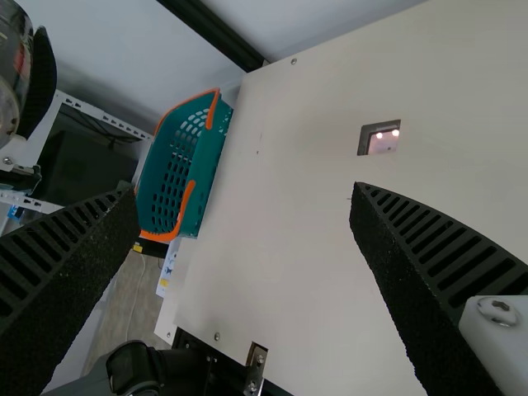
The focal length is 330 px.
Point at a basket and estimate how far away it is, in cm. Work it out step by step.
Pixel: (173, 190)
Opposite edges: (158, 241), (200, 94)
Size in the image = sqrt((200 - 158)**2 + (241 - 94)**2) = 153 px
Physical size ~ 39.7 cm
Distance = focal length * physical size / size in the image = 330 * 39.7 / 153 = 85.6 cm
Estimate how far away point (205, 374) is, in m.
0.57
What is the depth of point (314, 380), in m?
0.43
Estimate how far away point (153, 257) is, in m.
2.31
